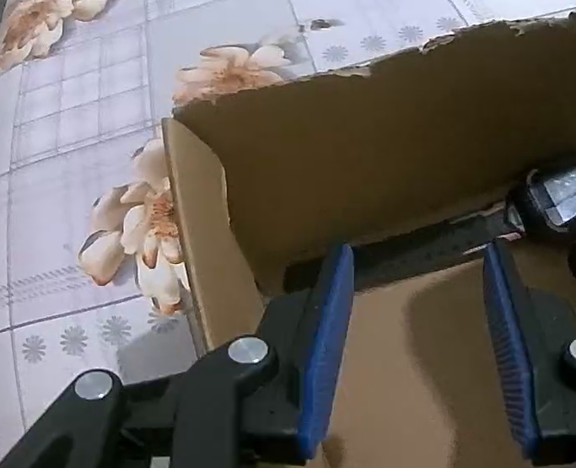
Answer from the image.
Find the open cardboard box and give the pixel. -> [332, 140]
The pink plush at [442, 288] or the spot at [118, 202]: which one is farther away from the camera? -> not in the image
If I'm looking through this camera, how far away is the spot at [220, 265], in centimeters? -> 13.1
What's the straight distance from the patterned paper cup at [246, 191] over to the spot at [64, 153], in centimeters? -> patterned paper cup not visible
